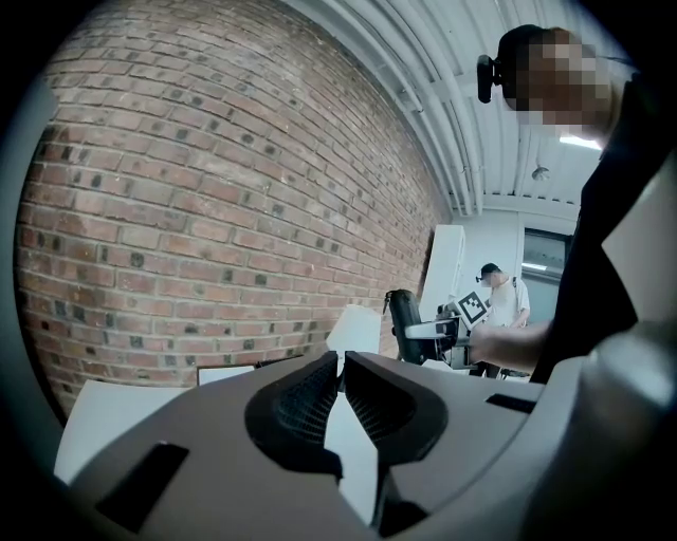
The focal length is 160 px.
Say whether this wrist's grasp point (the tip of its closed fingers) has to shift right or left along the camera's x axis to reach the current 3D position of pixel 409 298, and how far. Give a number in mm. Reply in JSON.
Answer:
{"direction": "right", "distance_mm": 142}

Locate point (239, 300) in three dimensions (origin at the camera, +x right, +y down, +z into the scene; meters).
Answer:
(-0.312, 0.098, 0.460)

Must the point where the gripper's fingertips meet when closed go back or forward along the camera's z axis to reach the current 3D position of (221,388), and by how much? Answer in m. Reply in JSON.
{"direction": "back", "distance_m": 0.058}

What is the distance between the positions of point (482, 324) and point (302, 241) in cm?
58.1

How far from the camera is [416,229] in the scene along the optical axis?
1261 millimetres

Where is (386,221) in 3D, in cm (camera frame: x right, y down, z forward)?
(30.1, -29.9, 93.0)

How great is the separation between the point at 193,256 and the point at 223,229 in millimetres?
114

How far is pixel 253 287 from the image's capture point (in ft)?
1.595

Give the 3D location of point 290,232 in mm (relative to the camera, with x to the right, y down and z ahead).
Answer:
(-166, -131, 543)

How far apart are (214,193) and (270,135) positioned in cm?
27.0

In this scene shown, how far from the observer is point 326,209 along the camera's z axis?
2.058 ft

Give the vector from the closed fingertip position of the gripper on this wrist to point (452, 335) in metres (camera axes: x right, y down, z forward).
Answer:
(0.216, 0.075, 0.150)

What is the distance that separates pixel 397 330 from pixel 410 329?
0.114 feet

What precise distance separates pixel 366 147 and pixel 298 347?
104.0 centimetres

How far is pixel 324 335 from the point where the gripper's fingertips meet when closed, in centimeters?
68.6

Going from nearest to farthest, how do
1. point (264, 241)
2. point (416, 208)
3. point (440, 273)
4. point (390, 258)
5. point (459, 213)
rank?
point (264, 241) → point (390, 258) → point (416, 208) → point (440, 273) → point (459, 213)

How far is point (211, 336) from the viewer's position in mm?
405

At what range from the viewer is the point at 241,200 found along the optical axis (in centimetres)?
41.3

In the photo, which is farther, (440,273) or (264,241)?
(440,273)

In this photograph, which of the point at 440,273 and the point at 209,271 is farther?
the point at 440,273

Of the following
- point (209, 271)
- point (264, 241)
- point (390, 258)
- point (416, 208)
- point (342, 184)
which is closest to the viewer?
point (209, 271)

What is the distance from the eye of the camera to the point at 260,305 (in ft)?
1.678

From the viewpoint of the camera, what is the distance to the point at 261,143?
406mm

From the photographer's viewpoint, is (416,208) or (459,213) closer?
(416,208)

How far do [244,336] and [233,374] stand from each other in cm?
14.0

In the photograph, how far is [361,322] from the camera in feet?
1.884

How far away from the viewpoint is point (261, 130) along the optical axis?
39.2cm
